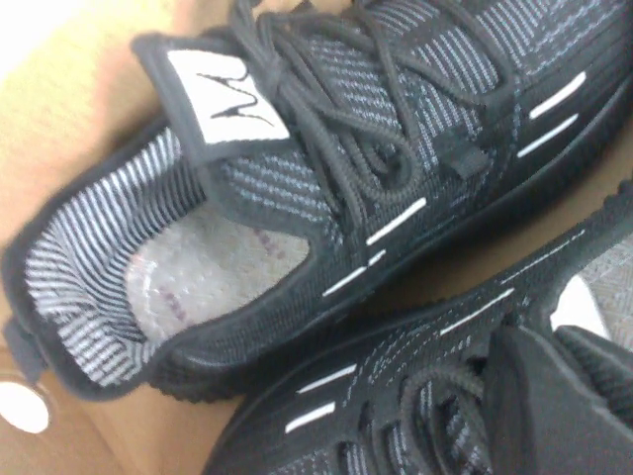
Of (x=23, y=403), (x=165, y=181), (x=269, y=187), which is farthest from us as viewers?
(x=23, y=403)

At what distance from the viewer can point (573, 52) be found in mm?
194

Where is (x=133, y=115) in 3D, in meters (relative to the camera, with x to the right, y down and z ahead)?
(-0.060, -0.043, 0.199)

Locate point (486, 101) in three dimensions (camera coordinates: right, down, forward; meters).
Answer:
(0.053, -0.044, 0.184)

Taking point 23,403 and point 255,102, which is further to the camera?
point 23,403

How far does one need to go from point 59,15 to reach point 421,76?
4.09 inches

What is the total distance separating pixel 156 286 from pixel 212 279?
0.022m

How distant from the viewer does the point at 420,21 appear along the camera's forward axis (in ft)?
0.609

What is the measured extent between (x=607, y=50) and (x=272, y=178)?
12.5cm

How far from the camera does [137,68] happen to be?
18.9 cm

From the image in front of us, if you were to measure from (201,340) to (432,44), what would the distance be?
4.66 inches

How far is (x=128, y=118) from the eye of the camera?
0.652ft

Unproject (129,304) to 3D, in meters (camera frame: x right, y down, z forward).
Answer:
(-0.072, 0.023, 0.234)

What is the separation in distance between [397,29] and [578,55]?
61mm

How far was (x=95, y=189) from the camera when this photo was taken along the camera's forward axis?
0.670ft

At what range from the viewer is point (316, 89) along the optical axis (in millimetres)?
166

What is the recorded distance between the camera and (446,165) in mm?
185

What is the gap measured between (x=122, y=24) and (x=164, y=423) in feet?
0.608

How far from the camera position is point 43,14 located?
6.45 inches

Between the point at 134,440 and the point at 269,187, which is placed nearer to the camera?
the point at 269,187

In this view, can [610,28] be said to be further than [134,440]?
No

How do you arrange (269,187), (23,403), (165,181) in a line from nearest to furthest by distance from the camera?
(269,187) → (165,181) → (23,403)

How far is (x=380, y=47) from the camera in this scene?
176mm
